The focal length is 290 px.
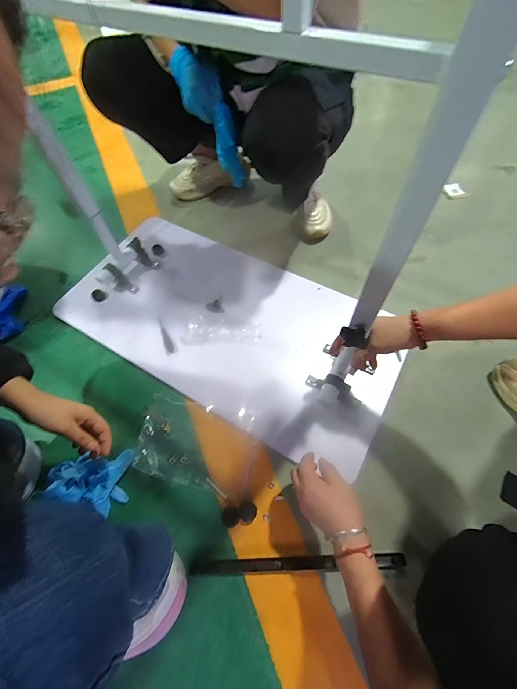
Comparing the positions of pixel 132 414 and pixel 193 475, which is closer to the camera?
pixel 193 475

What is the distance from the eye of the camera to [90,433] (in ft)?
1.442

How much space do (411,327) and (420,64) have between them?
0.292m

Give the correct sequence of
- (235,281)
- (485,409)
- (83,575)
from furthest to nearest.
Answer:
(235,281) > (485,409) > (83,575)

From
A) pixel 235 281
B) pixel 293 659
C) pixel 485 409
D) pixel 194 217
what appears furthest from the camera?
pixel 194 217

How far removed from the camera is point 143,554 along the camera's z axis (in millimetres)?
383

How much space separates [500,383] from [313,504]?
45.0cm

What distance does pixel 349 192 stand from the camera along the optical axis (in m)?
0.962

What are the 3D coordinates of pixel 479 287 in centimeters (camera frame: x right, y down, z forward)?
(53.6, -13.9, 71.2)

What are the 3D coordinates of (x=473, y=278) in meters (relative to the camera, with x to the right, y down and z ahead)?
(0.528, -0.162, 0.722)

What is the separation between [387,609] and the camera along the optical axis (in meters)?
0.308

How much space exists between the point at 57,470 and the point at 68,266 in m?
0.494

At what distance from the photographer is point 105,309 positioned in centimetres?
70.0

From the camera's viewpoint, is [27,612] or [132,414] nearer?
[27,612]

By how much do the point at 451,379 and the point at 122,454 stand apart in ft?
2.180

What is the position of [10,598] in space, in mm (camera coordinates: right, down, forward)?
(-125, 129, 148)

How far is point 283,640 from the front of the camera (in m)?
0.426

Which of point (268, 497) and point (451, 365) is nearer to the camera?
point (268, 497)

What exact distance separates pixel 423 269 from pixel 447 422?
39.0cm

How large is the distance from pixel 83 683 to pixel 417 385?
0.611 metres

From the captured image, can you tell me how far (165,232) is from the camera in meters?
0.784

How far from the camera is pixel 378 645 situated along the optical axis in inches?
11.42

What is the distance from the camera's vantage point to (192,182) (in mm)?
843
